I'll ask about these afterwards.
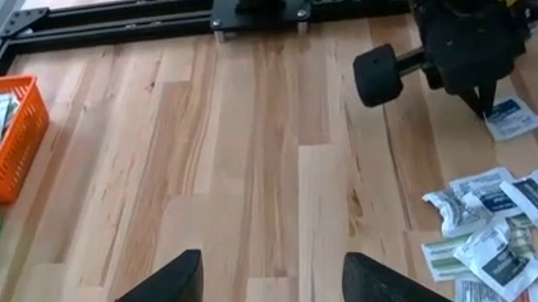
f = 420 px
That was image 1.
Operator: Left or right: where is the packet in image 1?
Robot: right
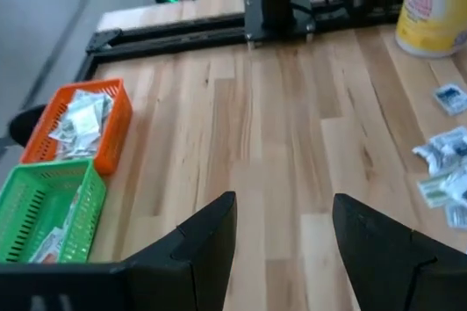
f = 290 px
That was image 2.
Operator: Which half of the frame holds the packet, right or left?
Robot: right
